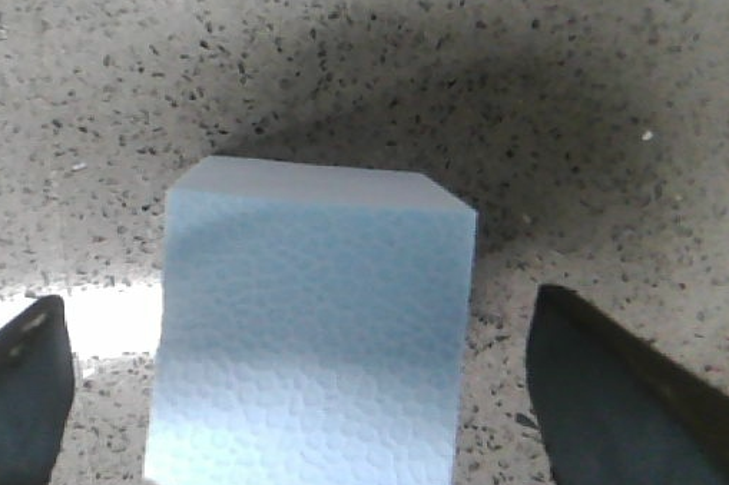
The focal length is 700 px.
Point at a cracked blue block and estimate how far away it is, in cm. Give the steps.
Location: (307, 384)
Edge pixels: (164, 320), (461, 345)
Span in the image = √((461 − 164)² + (345 − 320)²) = 298 px
Physical span ≈ 5.8 cm
Depth = focal length × physical span / span in the image = 700 × 5.8 / 298 = 13.6 cm
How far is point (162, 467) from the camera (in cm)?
13.8
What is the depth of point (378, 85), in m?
0.194
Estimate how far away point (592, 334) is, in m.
0.097
